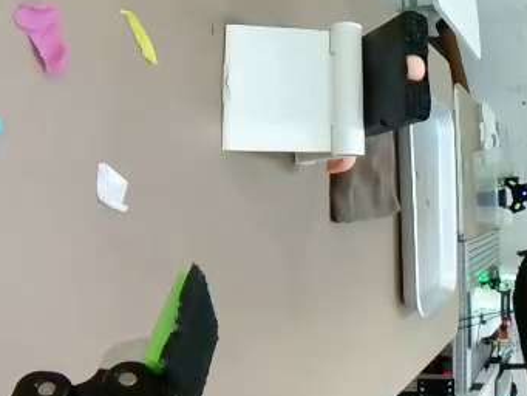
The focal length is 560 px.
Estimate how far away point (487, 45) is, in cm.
395.6
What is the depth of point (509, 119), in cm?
382.3
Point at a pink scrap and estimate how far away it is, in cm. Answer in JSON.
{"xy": [37, 19], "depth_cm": 27.7}
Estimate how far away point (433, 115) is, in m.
1.03
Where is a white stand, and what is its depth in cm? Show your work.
Position in the image: (292, 81)
Endpoints: (223, 94), (362, 91)
Span in the image = √((362 - 223)² + (94 - 91)²) = 139 px
Real span ≈ 11.0 cm
Depth = focal length × real span / span in the image = 560 × 11.0 / 139 = 44.3 cm
